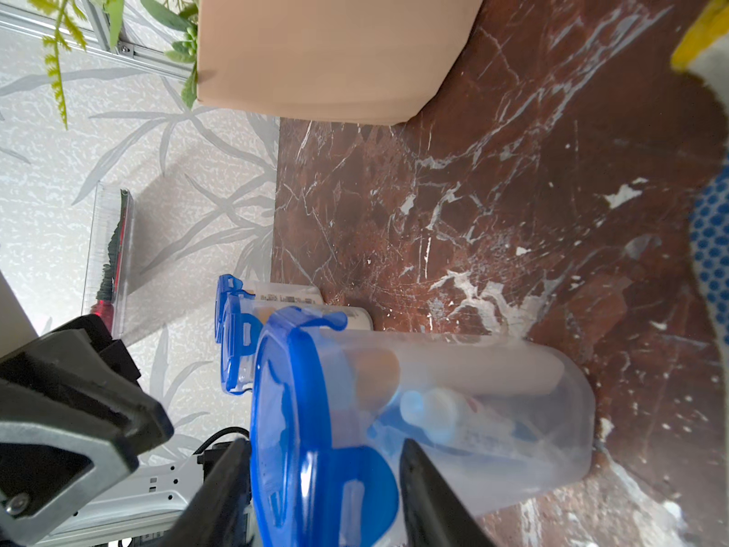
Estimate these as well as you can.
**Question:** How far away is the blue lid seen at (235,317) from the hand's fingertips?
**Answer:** 18.3 cm

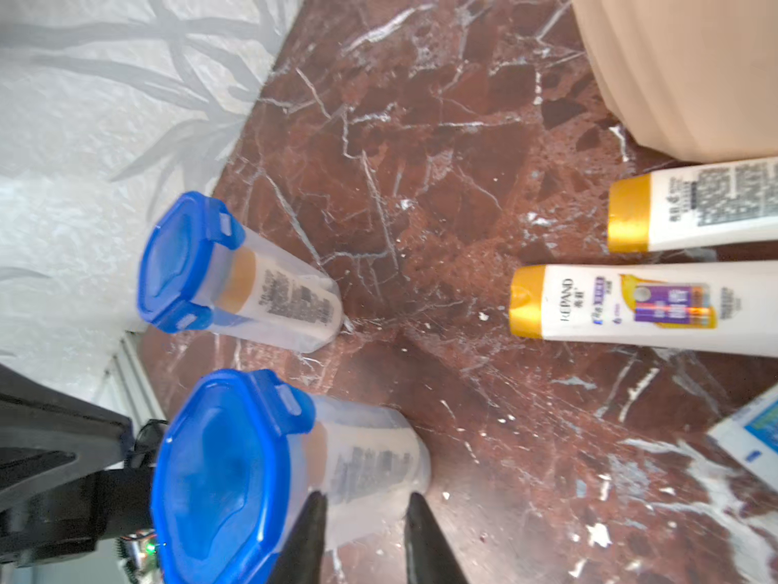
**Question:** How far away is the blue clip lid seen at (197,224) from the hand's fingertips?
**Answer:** 18.3 cm

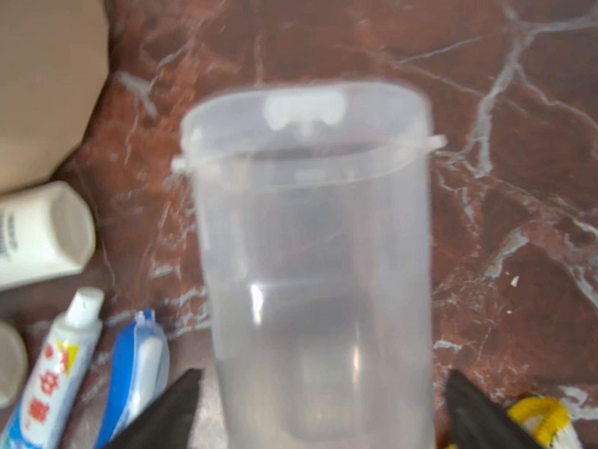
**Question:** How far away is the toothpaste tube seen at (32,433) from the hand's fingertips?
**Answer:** 14.9 cm

